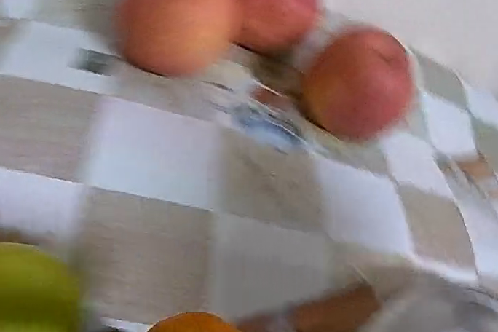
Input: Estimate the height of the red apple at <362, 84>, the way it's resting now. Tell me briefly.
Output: As it sits, the red apple at <362, 84> is 2.1 inches tall.
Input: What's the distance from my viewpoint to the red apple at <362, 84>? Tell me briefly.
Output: Seen from the camera, the red apple at <362, 84> lies at a depth of 9.6 inches.
